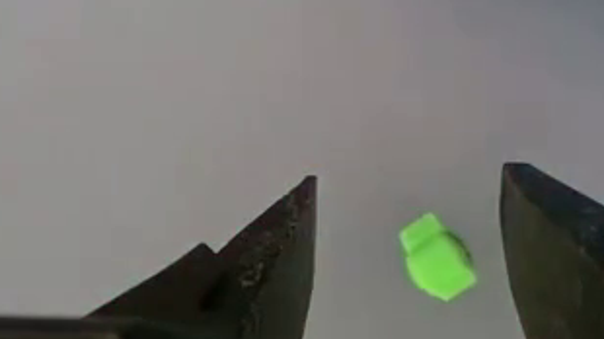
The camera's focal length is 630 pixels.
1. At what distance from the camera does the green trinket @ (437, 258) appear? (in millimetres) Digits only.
149
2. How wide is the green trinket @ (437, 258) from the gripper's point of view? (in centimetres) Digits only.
1.5
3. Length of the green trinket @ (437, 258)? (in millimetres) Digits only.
22
